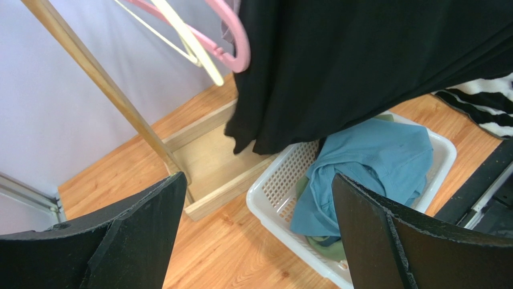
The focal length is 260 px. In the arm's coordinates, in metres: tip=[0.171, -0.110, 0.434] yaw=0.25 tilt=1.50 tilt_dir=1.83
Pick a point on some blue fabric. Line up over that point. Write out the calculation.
Blue fabric: at (378, 151)
Going straight down, the gripper lands at: (301, 287)
Gap right in the image ≈ 0.162 m
Gap up in the image ≈ 0.194 m
Image right, in the arm's axes = (cos(yaw), sin(yaw)) = (cos(0.25), sin(0.25)) = (0.969, 0.247)
Image up, in the arm's axes = (-sin(yaw), cos(yaw)) = (-0.247, 0.969)
Move = gap right × image right + gap up × image up = 0.162 × (0.969, 0.247) + 0.194 × (-0.247, 0.969) = (0.109, 0.228) m
Target = tip + move = (0.171, -0.110) + (0.109, 0.228) = (0.280, 0.118) m
Length of the move = √(0.109² + 0.228²) = 0.253 m
Lined up already (within 0.02 m)? 0.253 ≥ 0.02, so no
